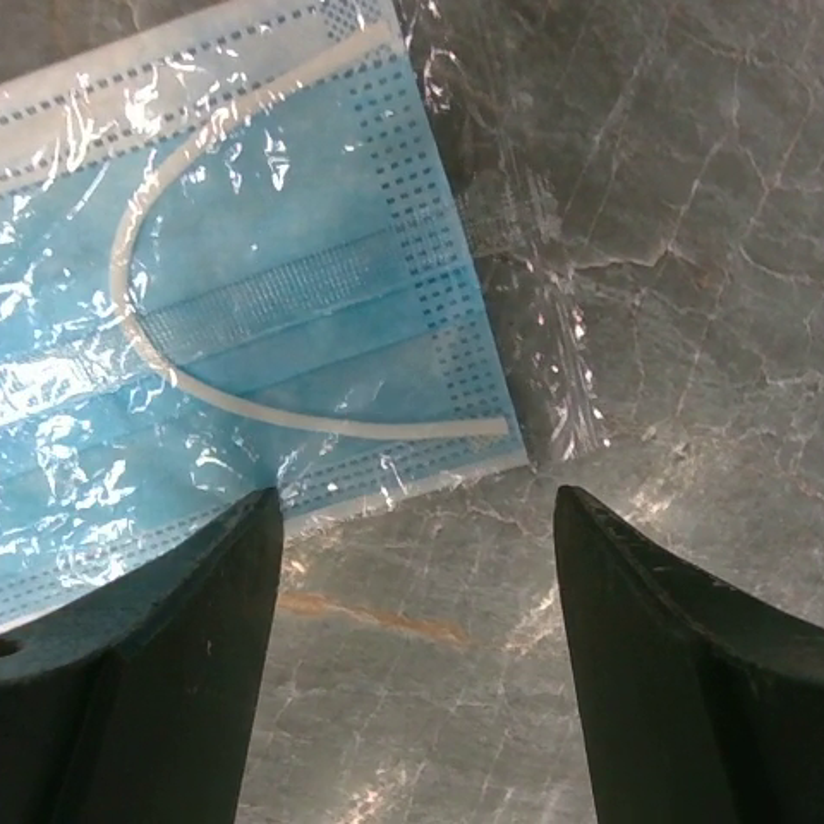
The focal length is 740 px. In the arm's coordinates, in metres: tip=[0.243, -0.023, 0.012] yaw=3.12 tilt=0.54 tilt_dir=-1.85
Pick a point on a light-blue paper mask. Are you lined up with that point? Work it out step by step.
Light-blue paper mask: pixel (93, 304)
Going straight down, the gripper lands at: (411, 493)
Gap right in the image ≈ -0.056 m
Gap up in the image ≈ 0.043 m
Image right, in the arm's axes = (cos(yaw), sin(yaw)) = (cos(3.12), sin(3.12)) = (-1.000, 0.022)
Image up, in the arm's axes = (-sin(yaw), cos(yaw)) = (-0.022, -1.000)
Move = gap right × image right + gap up × image up = -0.056 × (-1.000, 0.022) + 0.043 × (-0.022, -1.000) = (0.055, -0.044) m
Target = tip + move = (0.243, -0.023) + (0.055, -0.044) = (0.298, -0.067) m
Distance to move = √(0.055² + (-0.044)²) = 0.070 m
Lined up (within 0.02 m)? 0.070 ≥ 0.02, so no
